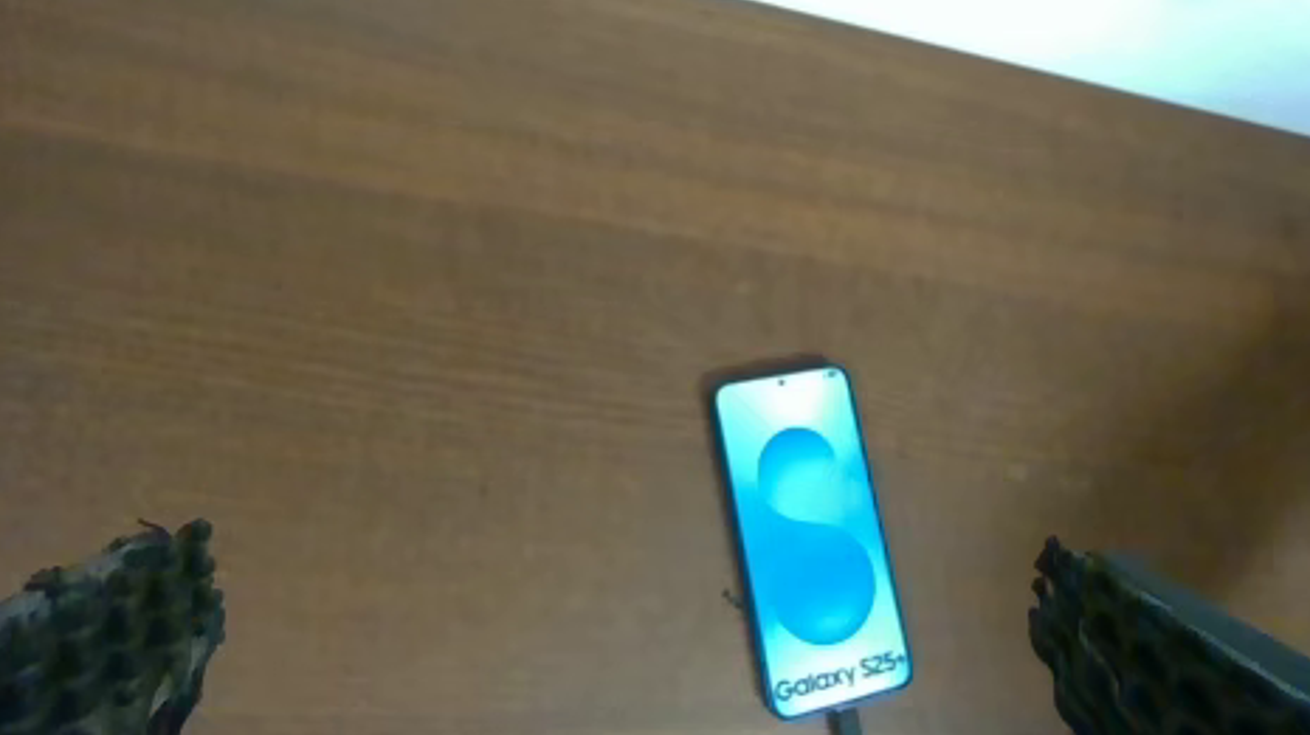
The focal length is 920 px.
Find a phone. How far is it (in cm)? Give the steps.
Pixel: (832, 651)
Edge pixels: (777, 374), (843, 705)
Span in the image = √((843 - 777)² + (705 - 374)²) = 338 px
Real span ≈ 15.9 cm
Depth = focal length × real span / span in the image = 920 × 15.9 / 338 = 43.3 cm
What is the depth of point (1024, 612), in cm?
47.7
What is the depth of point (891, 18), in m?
0.536
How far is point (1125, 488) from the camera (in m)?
0.515
